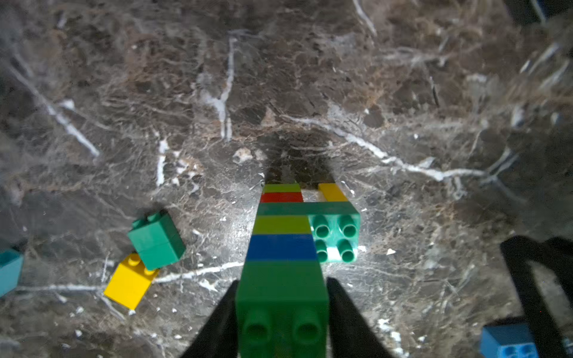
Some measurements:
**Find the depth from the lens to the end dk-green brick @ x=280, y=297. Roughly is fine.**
Around 7 cm.

